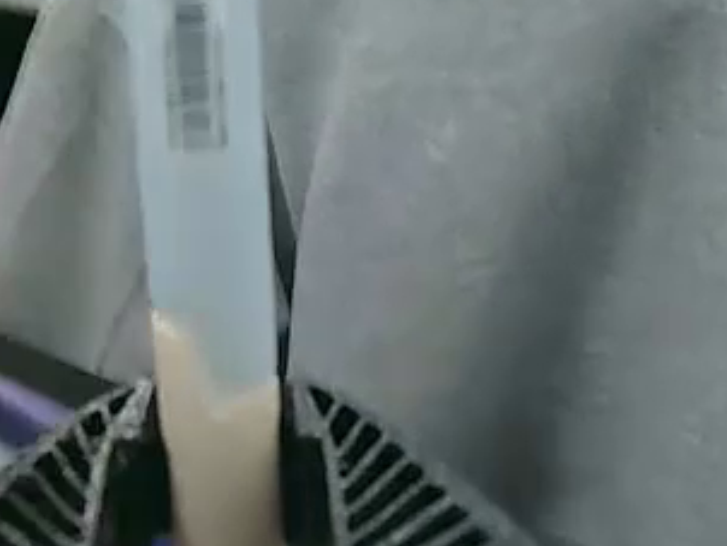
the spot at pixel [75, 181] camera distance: 28 in
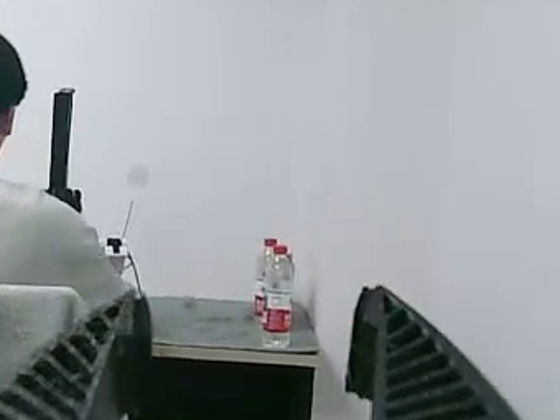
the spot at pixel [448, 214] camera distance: 45 in
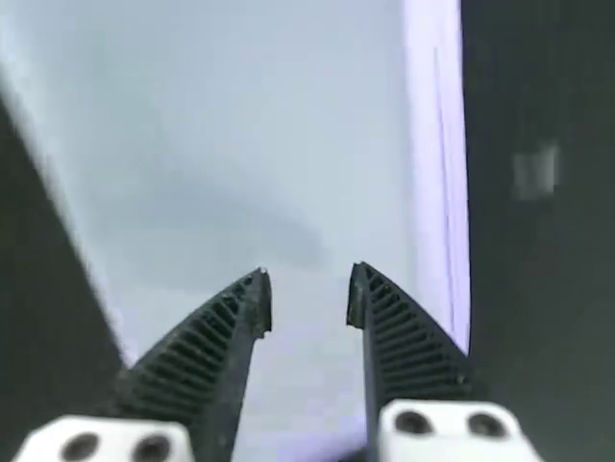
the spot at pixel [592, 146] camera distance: 7 in
